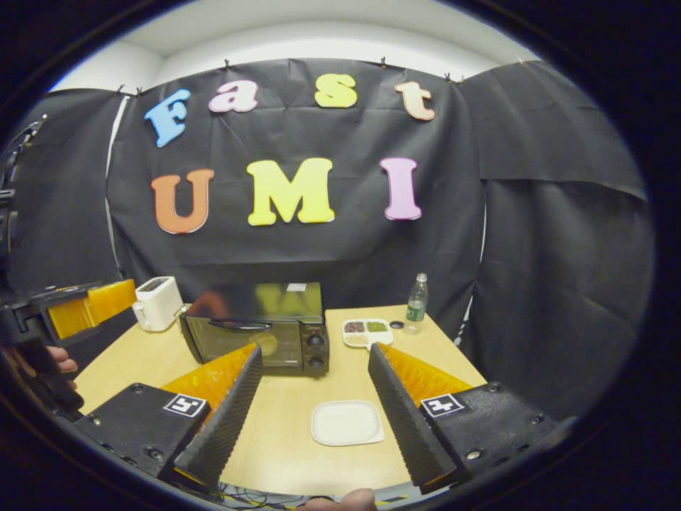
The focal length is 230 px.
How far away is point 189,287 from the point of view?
825 millimetres

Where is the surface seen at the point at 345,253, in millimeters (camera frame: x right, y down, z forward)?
(19, -11, 919)

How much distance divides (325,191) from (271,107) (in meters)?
0.516

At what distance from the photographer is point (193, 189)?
76.2 cm

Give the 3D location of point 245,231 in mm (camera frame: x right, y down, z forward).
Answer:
(-377, -111, 854)

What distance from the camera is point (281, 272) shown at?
89.3 cm

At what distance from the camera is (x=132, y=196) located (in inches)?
25.81

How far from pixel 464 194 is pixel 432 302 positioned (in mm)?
613

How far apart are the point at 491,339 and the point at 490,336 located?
0.91 inches

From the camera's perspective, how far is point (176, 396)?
57mm

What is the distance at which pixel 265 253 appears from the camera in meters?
0.876

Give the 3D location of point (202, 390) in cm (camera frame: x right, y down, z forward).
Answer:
(-6.3, 7.3, 7.4)

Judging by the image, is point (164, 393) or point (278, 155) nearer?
point (164, 393)

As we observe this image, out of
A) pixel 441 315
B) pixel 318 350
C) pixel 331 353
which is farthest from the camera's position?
pixel 441 315

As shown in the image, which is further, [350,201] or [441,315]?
[441,315]

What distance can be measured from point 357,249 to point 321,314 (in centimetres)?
49.5

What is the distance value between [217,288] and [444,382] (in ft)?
2.083

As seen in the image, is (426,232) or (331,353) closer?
(331,353)

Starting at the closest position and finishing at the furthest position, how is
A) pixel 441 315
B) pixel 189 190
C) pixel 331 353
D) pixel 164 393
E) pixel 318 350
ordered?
pixel 164 393
pixel 318 350
pixel 331 353
pixel 189 190
pixel 441 315

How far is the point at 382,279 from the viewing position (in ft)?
3.184

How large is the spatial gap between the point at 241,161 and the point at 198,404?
963 mm

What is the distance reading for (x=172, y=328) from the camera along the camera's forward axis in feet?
2.005

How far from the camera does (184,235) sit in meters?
0.790
